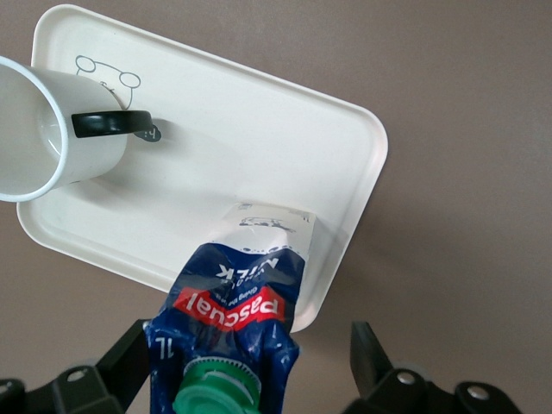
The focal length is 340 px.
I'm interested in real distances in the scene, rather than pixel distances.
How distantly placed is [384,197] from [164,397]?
228 millimetres

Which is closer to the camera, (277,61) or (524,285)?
(277,61)

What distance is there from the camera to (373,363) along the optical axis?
115 millimetres

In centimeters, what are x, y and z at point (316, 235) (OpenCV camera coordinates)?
(3.5, 2.5, 30.4)

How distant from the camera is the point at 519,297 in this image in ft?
0.98

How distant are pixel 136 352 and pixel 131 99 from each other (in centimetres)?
23.3

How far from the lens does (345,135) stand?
27.8cm

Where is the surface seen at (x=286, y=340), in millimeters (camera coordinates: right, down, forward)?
(3, 51, 128)

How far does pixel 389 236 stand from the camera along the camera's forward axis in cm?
29.9

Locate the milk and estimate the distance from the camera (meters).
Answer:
[238, 328], 0.141 meters

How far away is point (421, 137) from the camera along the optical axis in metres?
0.27

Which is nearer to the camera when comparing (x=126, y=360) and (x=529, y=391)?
(x=126, y=360)

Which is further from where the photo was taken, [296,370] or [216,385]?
[296,370]

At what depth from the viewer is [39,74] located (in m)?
0.21

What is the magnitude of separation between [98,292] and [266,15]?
1.035 ft

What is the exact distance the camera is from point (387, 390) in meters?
0.10

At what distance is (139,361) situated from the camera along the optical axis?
13.3 centimetres
